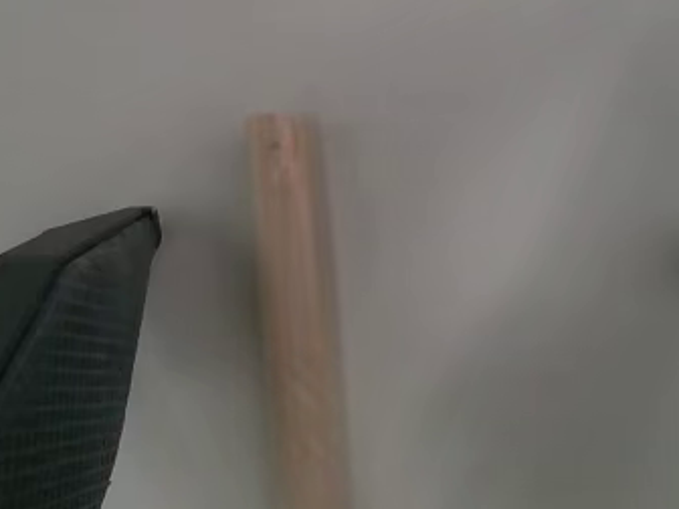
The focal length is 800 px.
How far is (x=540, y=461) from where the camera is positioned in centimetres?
10.9

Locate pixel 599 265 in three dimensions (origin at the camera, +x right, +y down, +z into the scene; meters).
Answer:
(0.036, 0.001, 0.109)

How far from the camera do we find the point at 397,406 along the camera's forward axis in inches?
4.33

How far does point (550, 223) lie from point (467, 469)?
0.035 m

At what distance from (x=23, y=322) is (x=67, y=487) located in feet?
0.056

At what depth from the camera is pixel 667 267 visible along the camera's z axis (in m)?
0.110

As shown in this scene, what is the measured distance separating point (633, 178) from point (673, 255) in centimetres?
1.2

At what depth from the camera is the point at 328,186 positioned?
10.7cm

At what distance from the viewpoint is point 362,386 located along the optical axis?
0.110 metres

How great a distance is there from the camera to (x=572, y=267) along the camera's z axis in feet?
0.356

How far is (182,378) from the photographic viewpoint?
0.108m

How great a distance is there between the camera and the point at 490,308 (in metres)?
0.110

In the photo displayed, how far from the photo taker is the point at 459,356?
0.362ft

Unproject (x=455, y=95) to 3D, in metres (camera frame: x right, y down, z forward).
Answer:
(0.016, -0.022, 0.107)

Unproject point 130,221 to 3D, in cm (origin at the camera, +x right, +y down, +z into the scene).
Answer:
(-2.4, -0.4, 9.2)

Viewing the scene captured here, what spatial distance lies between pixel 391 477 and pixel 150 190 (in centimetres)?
5.0
